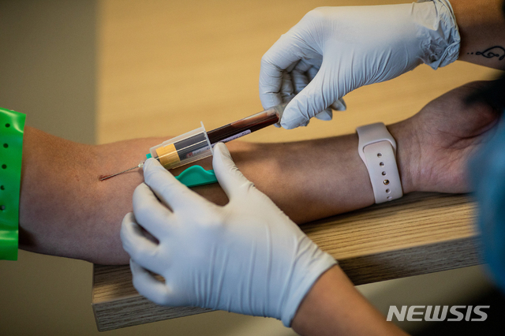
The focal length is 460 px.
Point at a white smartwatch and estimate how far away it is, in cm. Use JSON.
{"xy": [380, 161], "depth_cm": 36.6}
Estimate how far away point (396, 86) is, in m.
0.500
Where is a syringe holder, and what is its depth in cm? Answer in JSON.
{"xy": [183, 148], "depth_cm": 34.4}
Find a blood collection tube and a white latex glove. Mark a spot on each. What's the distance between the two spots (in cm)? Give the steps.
Blood collection tube: at (208, 140), depth ~ 34.9 cm
White latex glove: at (218, 246), depth ~ 29.2 cm
Difference across the image ~ 7.3 cm
Depth difference = 34.9 - 29.2 = 5.7 cm
Distance = sqrt(difference across the image**2 + depth difference**2) = sqrt(7.3**2 + 5.7**2) = 9.3 cm
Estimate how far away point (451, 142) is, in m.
0.374
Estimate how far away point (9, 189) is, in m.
0.296
